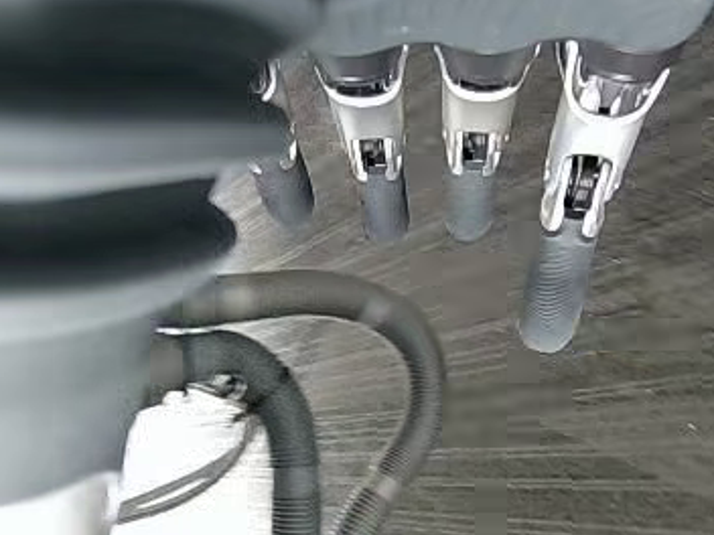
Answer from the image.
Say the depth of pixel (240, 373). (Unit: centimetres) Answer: 44.7 cm
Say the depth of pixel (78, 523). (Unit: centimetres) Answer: 6.7 cm
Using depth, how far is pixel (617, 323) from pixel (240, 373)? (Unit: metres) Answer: 0.413 m
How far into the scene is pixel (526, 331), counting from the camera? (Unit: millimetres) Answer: 152 mm
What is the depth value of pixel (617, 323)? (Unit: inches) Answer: 25.7 in
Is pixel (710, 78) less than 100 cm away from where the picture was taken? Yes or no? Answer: yes
